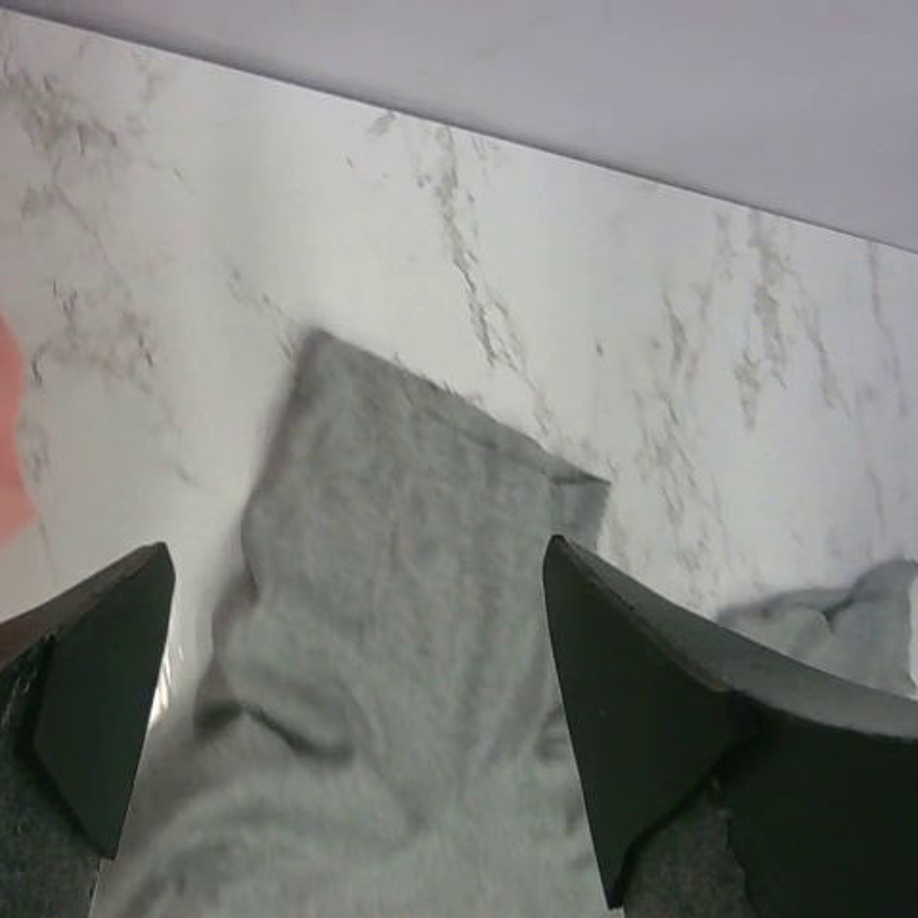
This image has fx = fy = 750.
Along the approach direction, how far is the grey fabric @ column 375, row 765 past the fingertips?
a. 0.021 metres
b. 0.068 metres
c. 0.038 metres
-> a
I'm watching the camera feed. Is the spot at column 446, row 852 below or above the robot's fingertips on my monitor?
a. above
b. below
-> b
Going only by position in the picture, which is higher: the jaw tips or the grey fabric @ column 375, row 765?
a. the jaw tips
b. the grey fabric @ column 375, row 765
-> a
